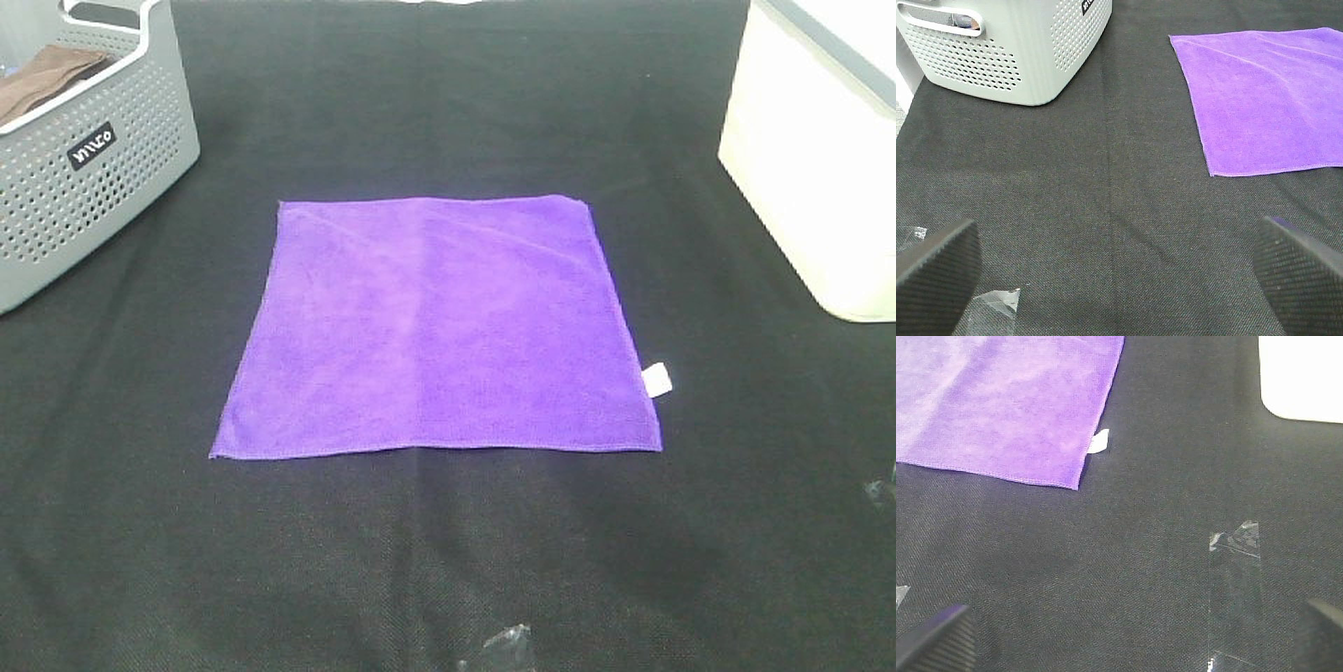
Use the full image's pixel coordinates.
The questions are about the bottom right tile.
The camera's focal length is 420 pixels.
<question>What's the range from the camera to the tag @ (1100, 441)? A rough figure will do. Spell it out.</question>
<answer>forty-seven centimetres</answer>
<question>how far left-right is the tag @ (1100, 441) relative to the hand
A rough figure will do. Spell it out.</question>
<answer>left by three centimetres</answer>
